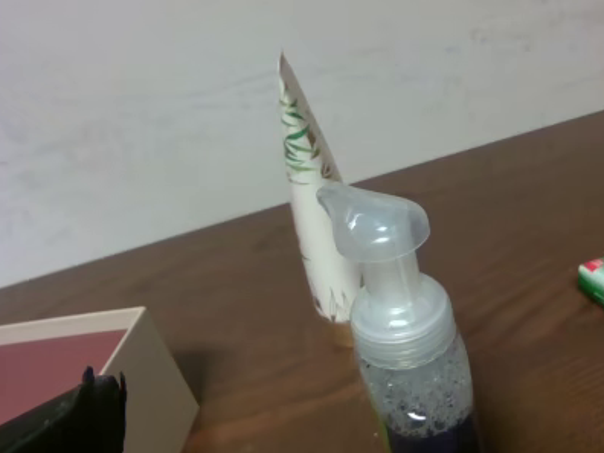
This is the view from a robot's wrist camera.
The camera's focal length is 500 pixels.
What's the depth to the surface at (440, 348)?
17.7cm
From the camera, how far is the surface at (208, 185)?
61.7cm
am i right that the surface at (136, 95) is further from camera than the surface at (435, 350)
yes
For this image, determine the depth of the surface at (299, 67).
57.3cm
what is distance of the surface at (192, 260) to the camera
56.9cm
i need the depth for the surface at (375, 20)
56.1cm
